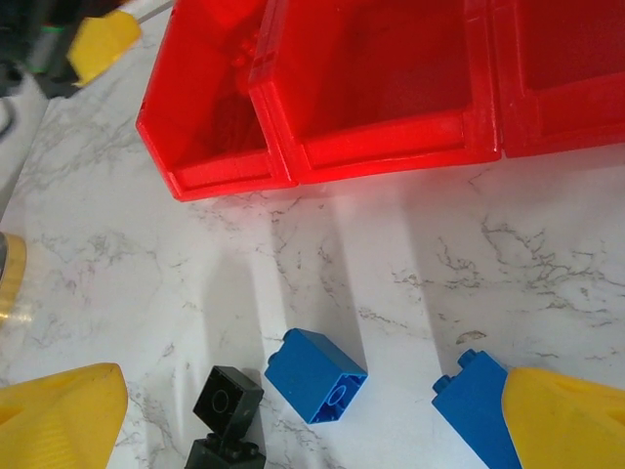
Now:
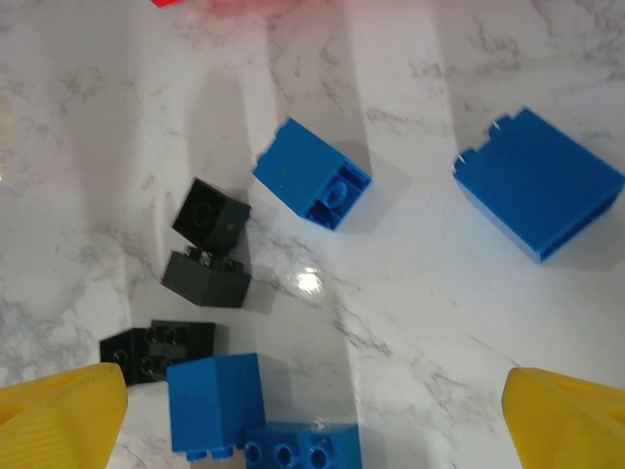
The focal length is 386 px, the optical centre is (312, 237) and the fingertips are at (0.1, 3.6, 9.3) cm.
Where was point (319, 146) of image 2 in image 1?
[322, 359]
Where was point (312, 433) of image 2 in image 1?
out of view
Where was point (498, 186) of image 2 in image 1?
[469, 418]
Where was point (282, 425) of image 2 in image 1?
out of view
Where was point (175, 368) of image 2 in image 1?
out of view
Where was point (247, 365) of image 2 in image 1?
out of view
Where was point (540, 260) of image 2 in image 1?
out of view
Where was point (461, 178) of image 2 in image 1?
[439, 404]
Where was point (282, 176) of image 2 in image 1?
[291, 382]
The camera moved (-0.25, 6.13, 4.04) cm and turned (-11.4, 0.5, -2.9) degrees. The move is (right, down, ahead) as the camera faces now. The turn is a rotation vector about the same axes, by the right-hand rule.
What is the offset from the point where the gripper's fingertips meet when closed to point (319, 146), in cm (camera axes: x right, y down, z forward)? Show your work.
Same point in image 1: (322, 359)
Lens distortion: small
Without the rotation = (322, 359) rotated by (11.4, -0.5, 2.9) degrees = (314, 279)
Parallax in y = 279 - 146 = 133 px
Pixels from centre = 279 - 237 = 42 px
Depth = (focal length · move down - pixels from centre · move ahead) / parallax = (386 · 6.13 - 42 · 4.04) / 133 = (2366.18 - 169.68) / 133 = 2196.5 / 133 = 16.5 cm
Right of the camera = (x - centre x) · depth / focal length = (319 - 312) · 16.5 / 386 = 0.3 cm
Down from the camera = (y - centre y) · depth / focal length = (146 - 237) · 16.5 / 386 = -3.9 cm
From the fingertips = (right, down, depth) - fingertips = (0.3, -3.9, 16.5) - (0.1, 3.6, 9.3) = (0.2, -7.5, 7.2) cm
Between the fingers? no
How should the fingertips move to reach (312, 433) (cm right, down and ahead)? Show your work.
Same point in image 1: out of view, so can't triangulate
Depth ≈ 15.6 cm
Right of the camera = (x - centre x) · depth / focal length = (312 - 312) · 15.6 / 386 = 0.0 cm
Down from the camera = (y - centre y) · depth / focal length = (433 - 237) · 15.6 / 386 = 7.9 cm
From the fingertips = (right, down, depth) - fingertips = (0.0, 7.9, 15.6) - (0.1, 3.6, 9.3) = (-0.1, 4.3, 6.3) cm
Between the fingers? no
